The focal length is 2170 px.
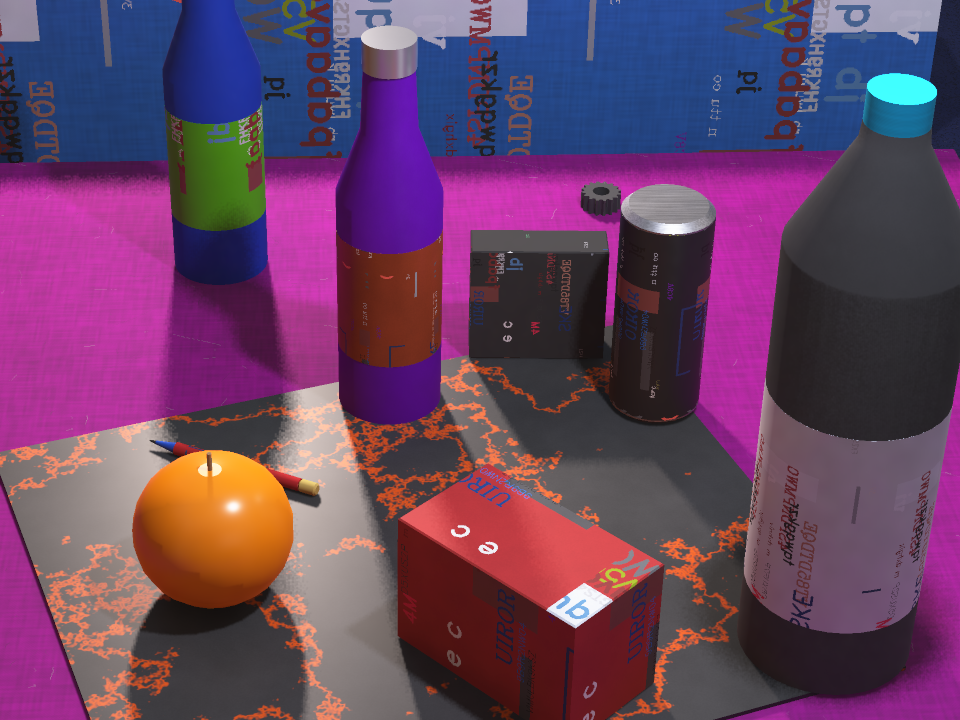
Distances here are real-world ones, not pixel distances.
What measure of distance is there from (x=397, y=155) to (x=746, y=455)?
10.51 inches

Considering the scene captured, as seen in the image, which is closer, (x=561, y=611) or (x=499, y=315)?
(x=561, y=611)

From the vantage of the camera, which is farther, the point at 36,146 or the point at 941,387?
the point at 36,146

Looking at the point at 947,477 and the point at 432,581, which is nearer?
the point at 432,581

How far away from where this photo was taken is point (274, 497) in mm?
1097

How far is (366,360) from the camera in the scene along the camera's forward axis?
123.7 cm

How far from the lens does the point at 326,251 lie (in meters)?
1.42

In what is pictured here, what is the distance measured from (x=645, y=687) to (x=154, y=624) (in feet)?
0.82

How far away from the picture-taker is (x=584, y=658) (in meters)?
1.02

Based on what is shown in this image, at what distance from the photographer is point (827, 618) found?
105.0cm

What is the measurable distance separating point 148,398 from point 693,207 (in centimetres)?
33.9

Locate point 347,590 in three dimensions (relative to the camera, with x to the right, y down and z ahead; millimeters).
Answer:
(-69, 120, 1134)

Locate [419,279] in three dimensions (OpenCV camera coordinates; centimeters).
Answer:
(-3.4, -4.5, 121.1)

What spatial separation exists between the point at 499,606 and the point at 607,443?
0.771 ft

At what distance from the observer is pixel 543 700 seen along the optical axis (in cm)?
103.8

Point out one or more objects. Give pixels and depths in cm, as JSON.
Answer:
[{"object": "box", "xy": [537, 294], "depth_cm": 129.3}, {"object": "gear", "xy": [600, 198], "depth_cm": 146.6}]

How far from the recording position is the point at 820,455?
1.00 meters

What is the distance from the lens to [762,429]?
1036 mm
